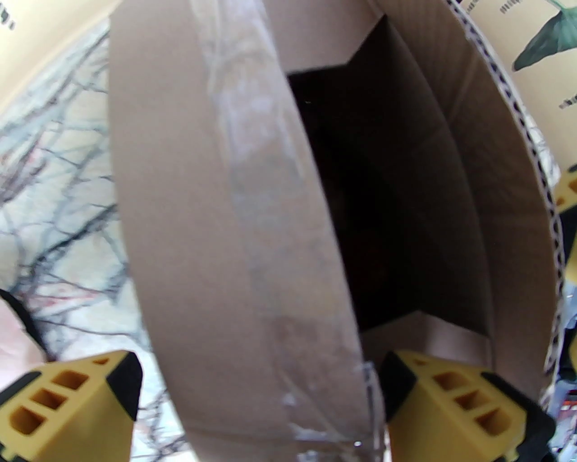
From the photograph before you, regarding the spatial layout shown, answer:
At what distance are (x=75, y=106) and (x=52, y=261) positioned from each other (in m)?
0.166

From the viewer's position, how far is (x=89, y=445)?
0.164 ft

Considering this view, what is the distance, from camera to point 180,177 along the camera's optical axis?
0.088 meters

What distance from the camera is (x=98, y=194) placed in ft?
0.825

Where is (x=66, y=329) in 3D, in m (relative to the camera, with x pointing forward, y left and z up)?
(0.233, 0.193, -0.106)

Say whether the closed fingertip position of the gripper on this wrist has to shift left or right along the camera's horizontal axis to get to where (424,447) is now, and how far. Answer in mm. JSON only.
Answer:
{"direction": "right", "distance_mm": 50}

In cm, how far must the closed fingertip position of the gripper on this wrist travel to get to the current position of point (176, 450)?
24.1

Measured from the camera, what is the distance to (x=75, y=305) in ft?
0.777

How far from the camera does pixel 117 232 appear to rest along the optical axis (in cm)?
24.9

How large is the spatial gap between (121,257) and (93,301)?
52mm

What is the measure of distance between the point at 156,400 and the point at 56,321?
126 millimetres

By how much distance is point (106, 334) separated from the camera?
236mm

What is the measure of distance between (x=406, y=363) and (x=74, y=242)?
0.280 metres

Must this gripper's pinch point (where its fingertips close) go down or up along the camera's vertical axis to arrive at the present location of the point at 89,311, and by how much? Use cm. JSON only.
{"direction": "down", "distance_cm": 3.9}

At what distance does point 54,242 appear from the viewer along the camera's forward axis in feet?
0.796

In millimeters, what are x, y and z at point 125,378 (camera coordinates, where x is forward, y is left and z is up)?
(80, 44, -51)

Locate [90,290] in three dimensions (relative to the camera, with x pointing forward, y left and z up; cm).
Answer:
(24.0, 15.9, -6.3)

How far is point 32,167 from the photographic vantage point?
0.820 feet

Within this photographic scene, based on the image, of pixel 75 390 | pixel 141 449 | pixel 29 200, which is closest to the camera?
pixel 75 390

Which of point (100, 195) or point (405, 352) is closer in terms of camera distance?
point (405, 352)

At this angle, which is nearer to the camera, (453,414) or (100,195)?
(453,414)

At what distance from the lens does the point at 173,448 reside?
224mm

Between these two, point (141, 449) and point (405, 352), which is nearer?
point (405, 352)

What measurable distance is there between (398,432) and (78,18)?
47.7 centimetres

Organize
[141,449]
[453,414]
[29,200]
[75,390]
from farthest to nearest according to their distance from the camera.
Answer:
[29,200], [141,449], [75,390], [453,414]

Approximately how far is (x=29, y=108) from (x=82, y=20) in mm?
137

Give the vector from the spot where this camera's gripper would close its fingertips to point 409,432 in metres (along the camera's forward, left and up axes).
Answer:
(-0.028, -0.050, -0.018)
